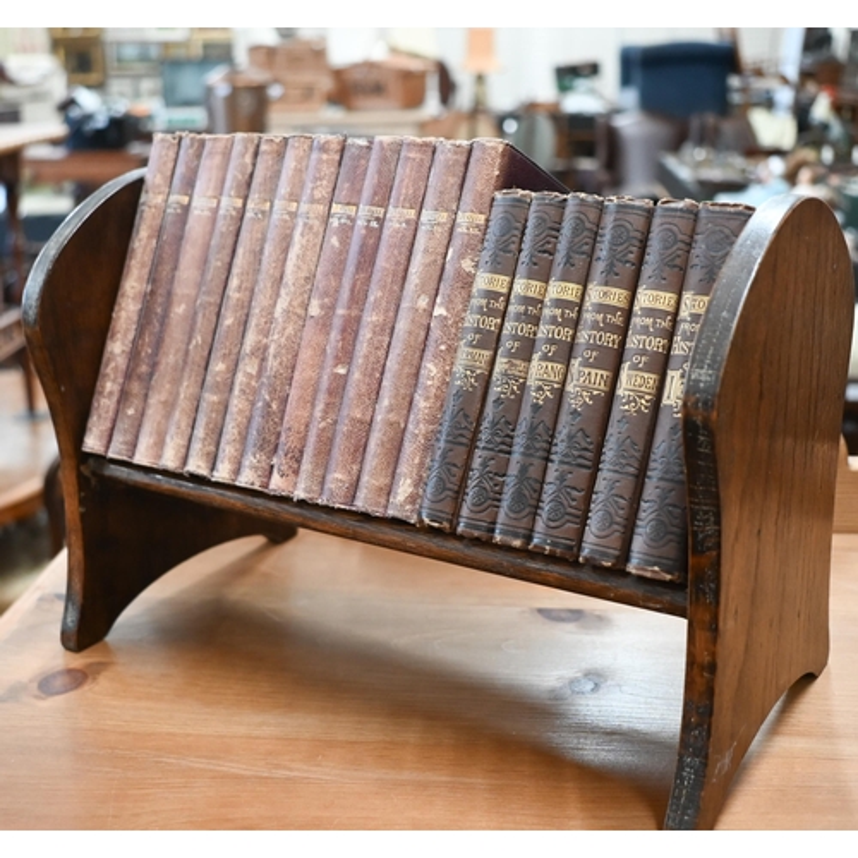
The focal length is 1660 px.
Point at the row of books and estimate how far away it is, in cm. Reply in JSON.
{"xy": [414, 340], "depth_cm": 88.6}
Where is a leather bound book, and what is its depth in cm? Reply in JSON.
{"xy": [668, 440], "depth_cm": 80.9}
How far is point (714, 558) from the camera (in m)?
0.775
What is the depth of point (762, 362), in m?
0.783
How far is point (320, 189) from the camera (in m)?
0.920
